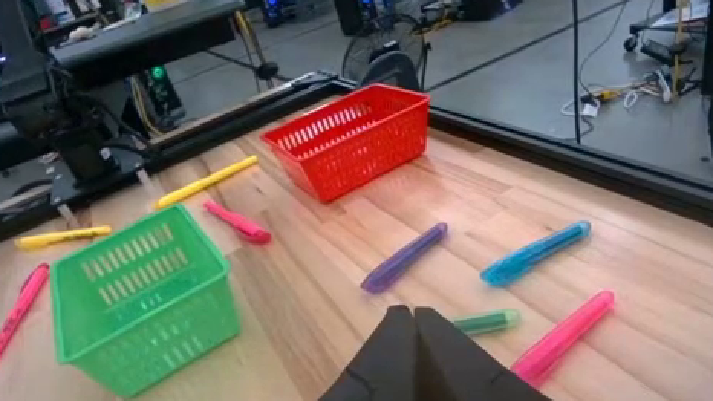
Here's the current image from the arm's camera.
whats the distance gripper tips -> the pink marker at <537, 363>
[A] 17.7 centimetres
[B] 6.5 centimetres
[C] 10.7 centimetres
[D] 3.9 centimetres

[A]

How big is the gap between the gripper tips and the purple marker at <387, 273>?
[A] 7.5 centimetres
[B] 25.0 centimetres
[C] 13.7 centimetres

[B]

